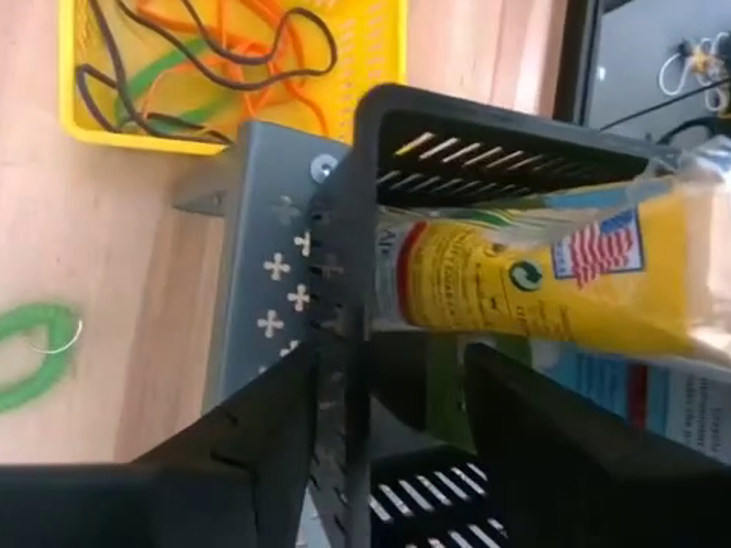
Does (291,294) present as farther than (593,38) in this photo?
No

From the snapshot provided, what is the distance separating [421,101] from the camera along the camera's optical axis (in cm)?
10.8

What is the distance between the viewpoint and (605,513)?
2.41 inches

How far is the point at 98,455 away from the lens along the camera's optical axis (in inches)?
9.23

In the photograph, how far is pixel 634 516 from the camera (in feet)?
0.184

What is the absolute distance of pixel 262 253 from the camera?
0.440ft

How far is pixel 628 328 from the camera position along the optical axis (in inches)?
3.78

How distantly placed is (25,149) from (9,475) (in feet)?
0.770

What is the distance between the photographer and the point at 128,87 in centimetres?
23.4

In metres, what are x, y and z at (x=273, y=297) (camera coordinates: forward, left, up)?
(0.136, 0.026, -0.007)

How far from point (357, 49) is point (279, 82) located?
0.046 m

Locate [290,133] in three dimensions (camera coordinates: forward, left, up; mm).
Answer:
(137, 21, 39)

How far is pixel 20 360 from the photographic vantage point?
21.7 centimetres

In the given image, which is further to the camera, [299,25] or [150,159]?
[299,25]

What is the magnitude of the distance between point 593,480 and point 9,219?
246 mm

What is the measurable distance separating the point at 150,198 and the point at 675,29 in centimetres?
224.9
